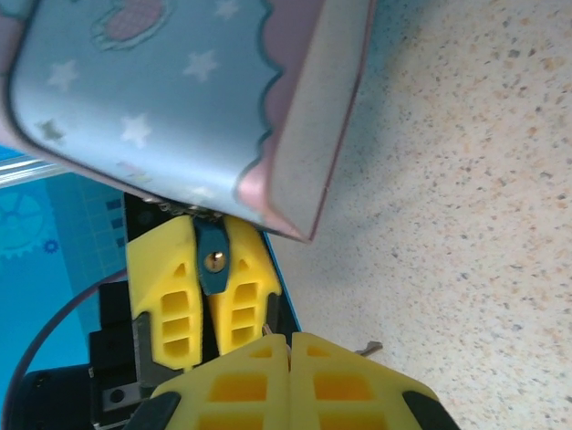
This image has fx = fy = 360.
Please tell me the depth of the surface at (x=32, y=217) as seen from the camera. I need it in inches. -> 29.0
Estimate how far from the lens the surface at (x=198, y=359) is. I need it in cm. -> 15.0
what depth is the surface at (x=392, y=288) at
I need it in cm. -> 30.3
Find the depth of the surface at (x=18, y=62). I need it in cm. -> 7.2
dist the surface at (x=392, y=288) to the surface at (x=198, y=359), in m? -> 0.199
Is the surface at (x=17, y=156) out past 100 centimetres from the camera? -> no
